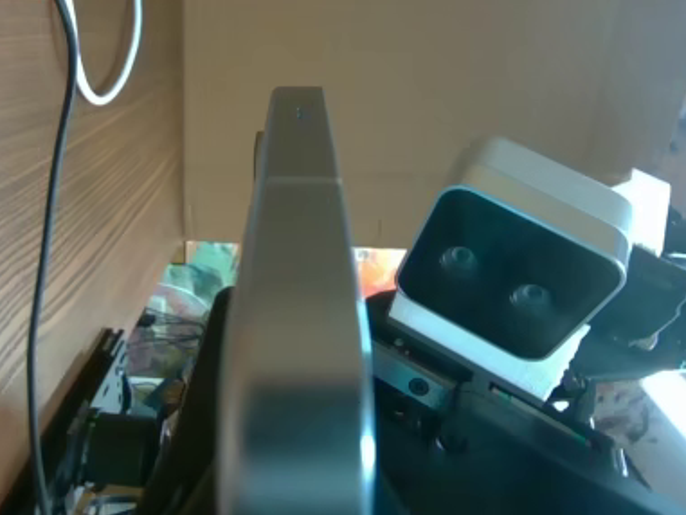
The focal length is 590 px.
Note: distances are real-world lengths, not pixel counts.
**Question:** how far the point at [326, 202] from the point at [559, 36]
**Answer:** 0.905m

**Question:** am i right that the point at [326, 202] is further from camera than the point at [559, 36]
**Answer:** no

**Question:** So how far away from us is the point at [350, 157] in this picture?
**Answer:** 0.934m

**Question:** At what distance from the camera does the point at [488, 476] appear?
**Answer:** 0.159m

